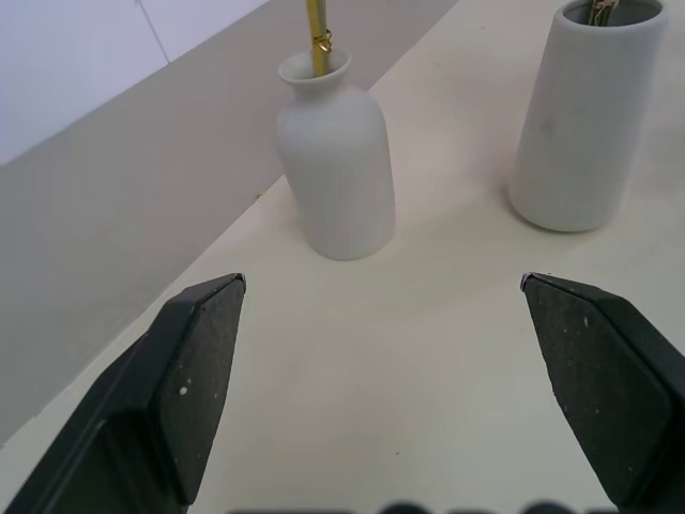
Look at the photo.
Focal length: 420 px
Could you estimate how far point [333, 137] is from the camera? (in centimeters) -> Approximately 24.7 cm.
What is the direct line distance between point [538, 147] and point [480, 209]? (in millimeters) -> Approximately 72 mm.
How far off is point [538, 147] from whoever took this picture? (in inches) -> Approximately 10.7 in.
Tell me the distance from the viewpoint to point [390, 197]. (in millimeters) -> Approximately 304 mm.
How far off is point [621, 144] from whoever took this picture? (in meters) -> Approximately 0.248 m.
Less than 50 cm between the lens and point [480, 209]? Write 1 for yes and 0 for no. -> 1
